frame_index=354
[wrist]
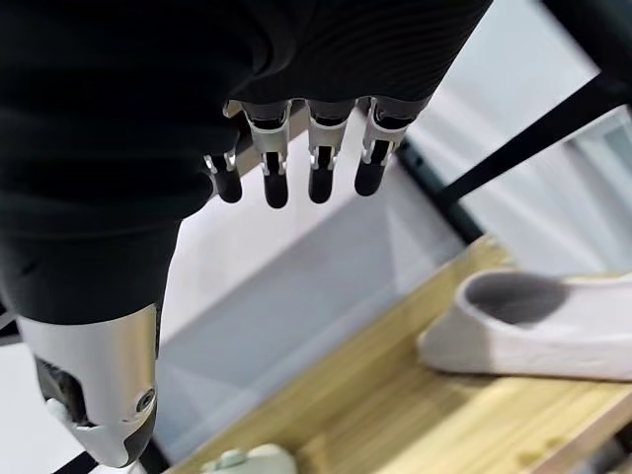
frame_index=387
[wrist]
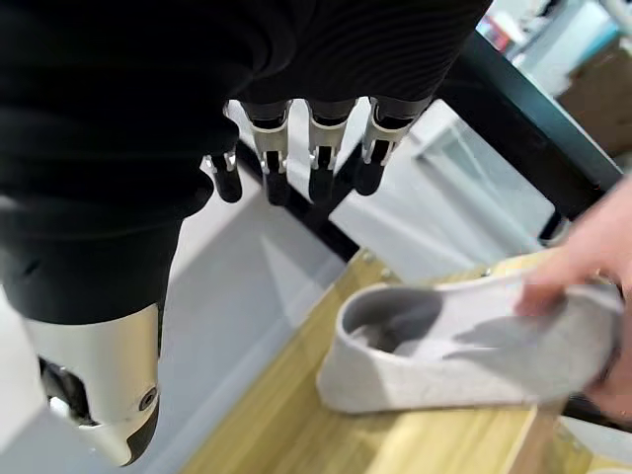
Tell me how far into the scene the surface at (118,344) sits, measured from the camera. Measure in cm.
7 centimetres.

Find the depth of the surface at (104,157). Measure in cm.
5 centimetres.

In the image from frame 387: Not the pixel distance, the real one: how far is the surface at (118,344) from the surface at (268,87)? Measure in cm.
7 centimetres.

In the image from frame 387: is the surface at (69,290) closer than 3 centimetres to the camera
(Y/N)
N.

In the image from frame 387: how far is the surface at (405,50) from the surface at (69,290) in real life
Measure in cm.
8 centimetres.

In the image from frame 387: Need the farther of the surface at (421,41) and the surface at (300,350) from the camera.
The surface at (300,350).

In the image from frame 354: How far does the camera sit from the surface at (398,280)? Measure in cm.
52 centimetres.

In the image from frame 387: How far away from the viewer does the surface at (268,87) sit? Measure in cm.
8 centimetres.

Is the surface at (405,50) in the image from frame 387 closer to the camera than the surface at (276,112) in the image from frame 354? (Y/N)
Y.

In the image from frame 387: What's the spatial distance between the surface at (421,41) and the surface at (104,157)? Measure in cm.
7 centimetres.

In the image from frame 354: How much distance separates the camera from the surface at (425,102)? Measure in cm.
10 centimetres.

